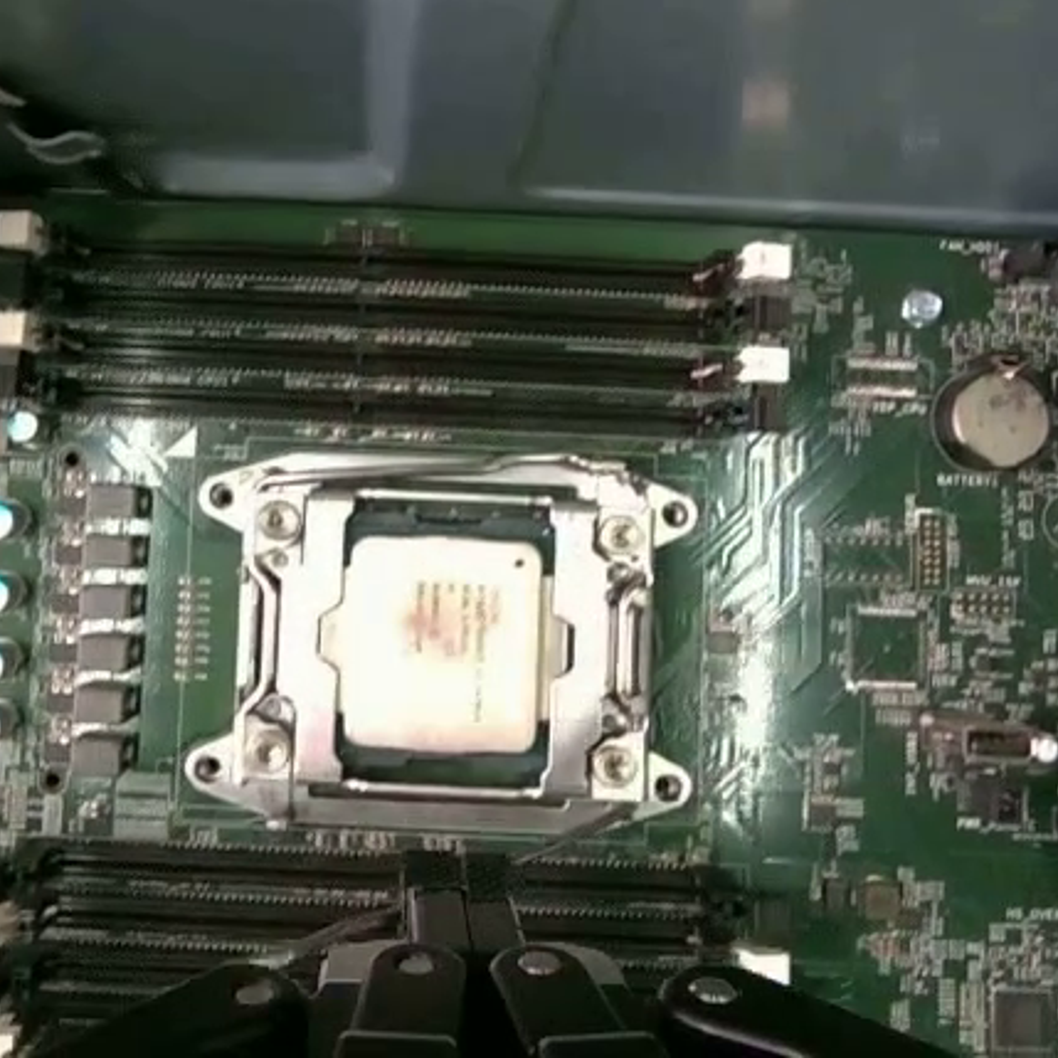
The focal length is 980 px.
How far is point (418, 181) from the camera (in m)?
0.198
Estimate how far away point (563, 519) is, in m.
0.197
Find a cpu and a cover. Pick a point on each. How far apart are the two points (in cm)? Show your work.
Cpu: pixel (442, 647), depth ~ 19.4 cm
Cover: pixel (615, 642), depth ~ 19.5 cm
Gap in the image plane ~ 3.5 cm
Depth gap = 19.5 - 19.4 = 0.1 cm
Total distance = sqrt(gap in the image plane**2 + depth gap**2) = sqrt(3.5**2 + 0.1**2) = 3.5 cm
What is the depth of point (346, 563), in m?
0.197
